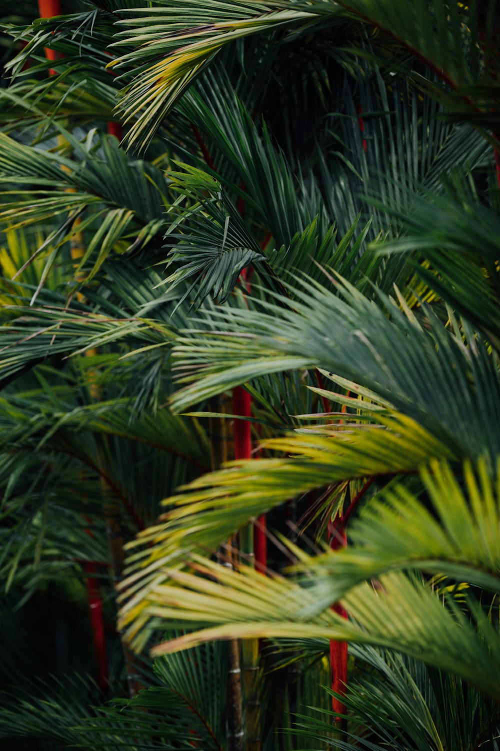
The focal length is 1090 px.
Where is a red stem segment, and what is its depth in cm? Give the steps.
Pixel: (97, 623)
Edge pixels: (89, 563), (103, 688)
Apparent span = √((103 − 89)² + (688 − 563)²) = 126 px
Actual span ≈ 50.0 cm
Distance = focal length × actual span ÷ apparent span = 1090 × 50.0 ÷ 126 = 432.5 cm
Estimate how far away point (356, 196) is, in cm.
330.6
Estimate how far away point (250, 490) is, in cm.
225.1
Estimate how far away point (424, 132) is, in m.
3.290
